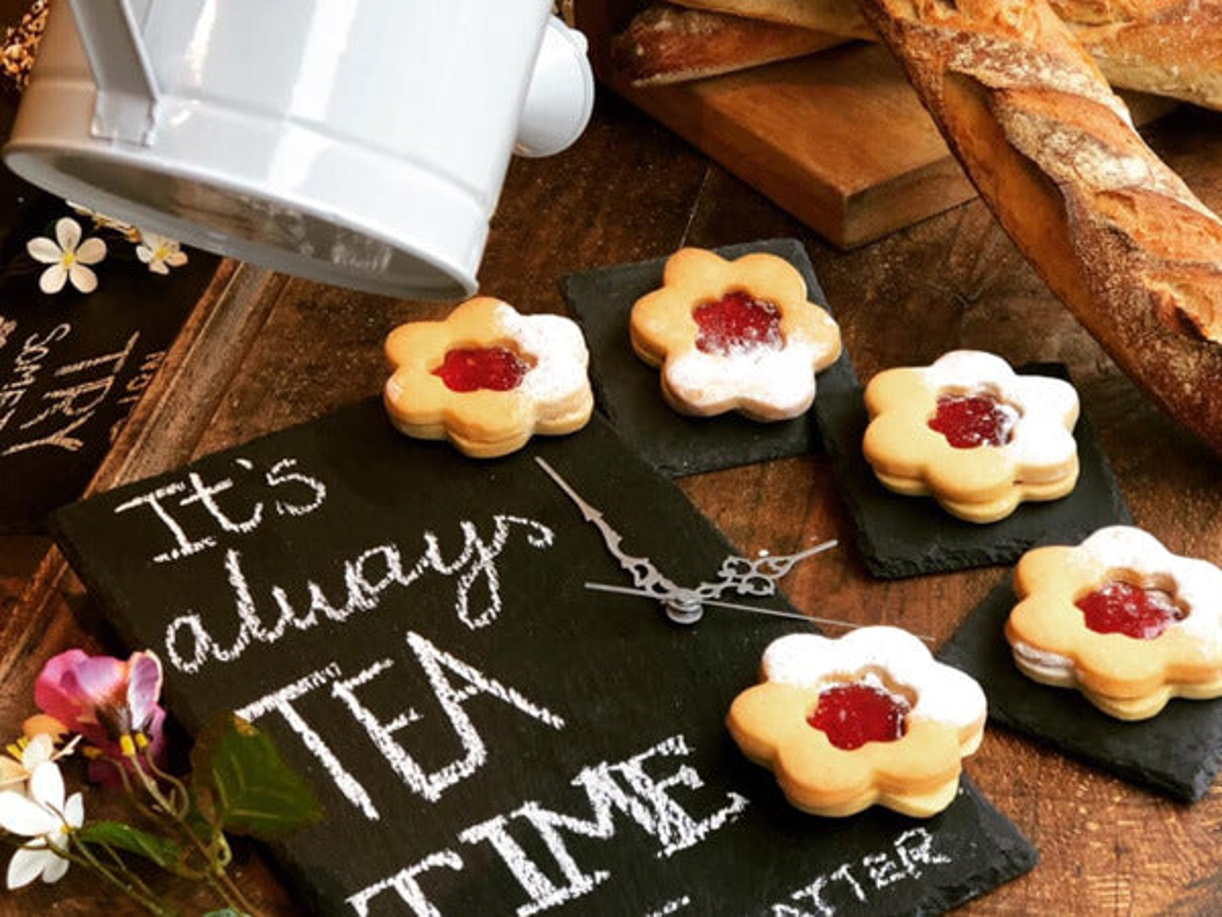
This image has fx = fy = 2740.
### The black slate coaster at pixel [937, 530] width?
0.093 m

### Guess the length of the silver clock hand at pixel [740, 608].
0.108 m

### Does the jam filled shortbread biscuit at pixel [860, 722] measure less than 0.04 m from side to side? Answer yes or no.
no

